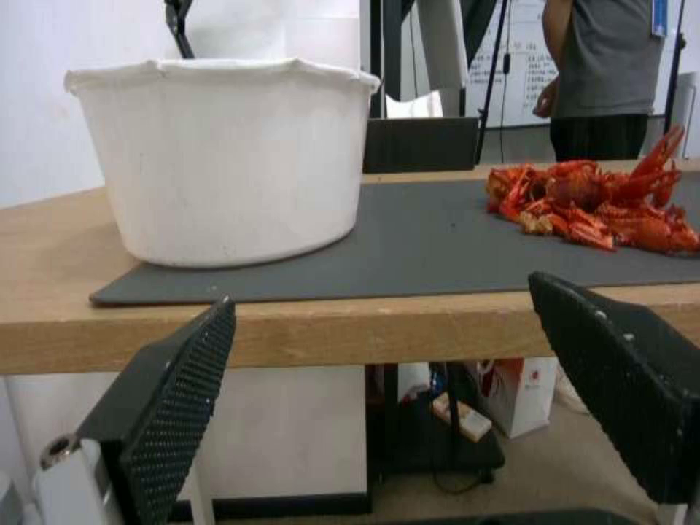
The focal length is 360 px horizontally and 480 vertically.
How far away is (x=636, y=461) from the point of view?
0.08m

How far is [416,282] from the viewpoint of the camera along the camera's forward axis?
0.646 ft

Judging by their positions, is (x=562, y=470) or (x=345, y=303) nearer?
(x=345, y=303)

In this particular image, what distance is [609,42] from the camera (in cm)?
106.4

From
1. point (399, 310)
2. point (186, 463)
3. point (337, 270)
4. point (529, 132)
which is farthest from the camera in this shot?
point (529, 132)

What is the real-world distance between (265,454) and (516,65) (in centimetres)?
217.9

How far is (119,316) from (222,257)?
0.06m

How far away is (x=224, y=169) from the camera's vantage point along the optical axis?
198mm

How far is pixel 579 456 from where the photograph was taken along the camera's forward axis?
47.62 inches

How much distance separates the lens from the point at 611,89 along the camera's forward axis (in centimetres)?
108.8

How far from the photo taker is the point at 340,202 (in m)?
0.25

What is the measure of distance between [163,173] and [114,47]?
2.500 feet

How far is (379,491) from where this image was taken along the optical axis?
1080 mm

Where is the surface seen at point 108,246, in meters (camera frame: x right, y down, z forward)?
(-0.195, -0.011, 0.284)

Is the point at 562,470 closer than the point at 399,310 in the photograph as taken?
No

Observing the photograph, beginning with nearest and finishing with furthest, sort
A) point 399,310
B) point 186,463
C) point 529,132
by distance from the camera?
point 186,463
point 399,310
point 529,132

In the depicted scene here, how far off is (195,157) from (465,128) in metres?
0.58

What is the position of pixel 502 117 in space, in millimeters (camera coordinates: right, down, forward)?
(960, -695, 2236)

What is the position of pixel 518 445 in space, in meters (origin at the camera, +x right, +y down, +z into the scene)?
(0.593, 0.482, 1.252)

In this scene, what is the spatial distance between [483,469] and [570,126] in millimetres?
901

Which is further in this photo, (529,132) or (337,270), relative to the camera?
(529,132)

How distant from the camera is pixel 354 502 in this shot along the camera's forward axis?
3.320ft

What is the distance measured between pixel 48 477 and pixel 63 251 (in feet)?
0.92
